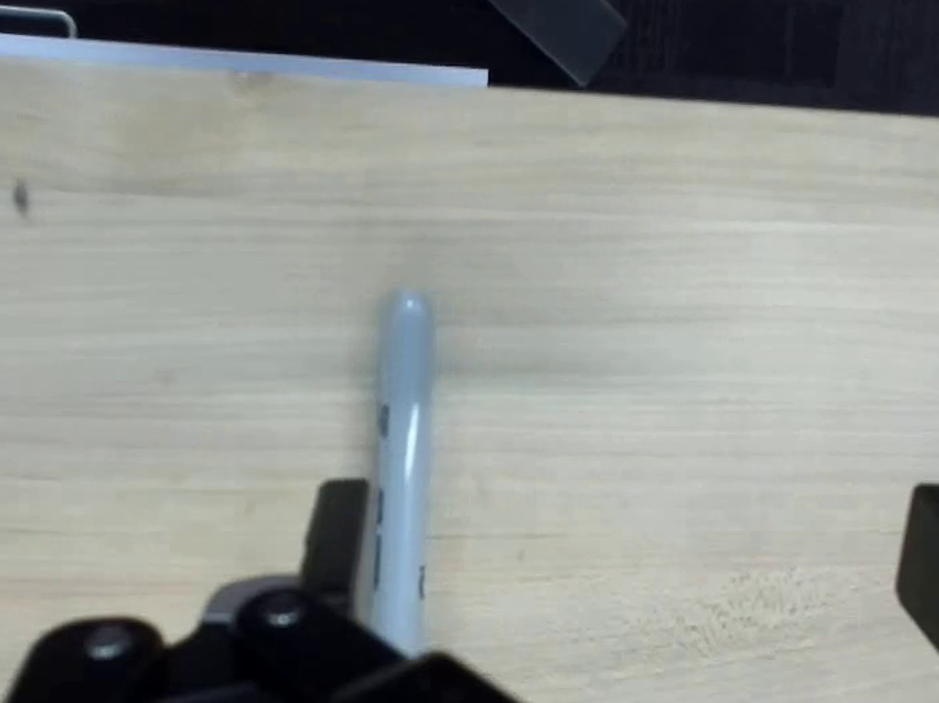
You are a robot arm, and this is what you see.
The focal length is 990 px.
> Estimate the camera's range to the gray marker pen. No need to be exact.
approximately 21 cm
